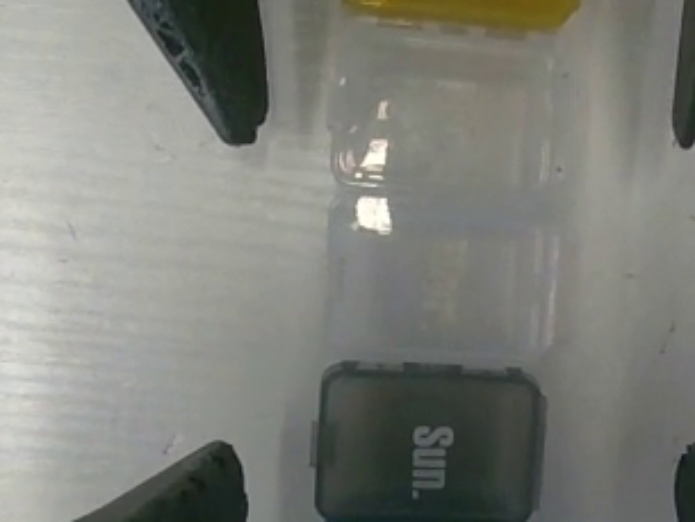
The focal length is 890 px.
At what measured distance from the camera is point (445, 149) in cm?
17.4

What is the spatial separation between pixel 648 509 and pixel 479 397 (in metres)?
0.05

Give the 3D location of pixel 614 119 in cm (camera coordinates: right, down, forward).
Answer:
(5.3, -2.8, 17.4)

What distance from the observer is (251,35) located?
0.15m

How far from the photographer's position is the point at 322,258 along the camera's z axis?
0.17 meters

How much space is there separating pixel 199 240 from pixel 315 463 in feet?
0.16

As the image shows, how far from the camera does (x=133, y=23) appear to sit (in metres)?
0.18

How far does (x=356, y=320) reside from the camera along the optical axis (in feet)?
0.57

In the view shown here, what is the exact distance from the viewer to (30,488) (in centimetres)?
17.5

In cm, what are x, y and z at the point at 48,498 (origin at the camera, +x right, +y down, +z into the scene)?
(-5.7, 4.6, 17.5)

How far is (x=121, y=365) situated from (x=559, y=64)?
0.10m

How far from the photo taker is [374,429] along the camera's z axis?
152 mm

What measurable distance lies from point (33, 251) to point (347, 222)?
59mm

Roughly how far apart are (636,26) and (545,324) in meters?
0.06

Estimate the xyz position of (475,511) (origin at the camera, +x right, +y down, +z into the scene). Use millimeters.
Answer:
(22, 44, 151)

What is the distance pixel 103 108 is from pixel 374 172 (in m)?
0.05

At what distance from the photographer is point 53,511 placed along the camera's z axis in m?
0.17

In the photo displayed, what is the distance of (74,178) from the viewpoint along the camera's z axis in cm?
17.6
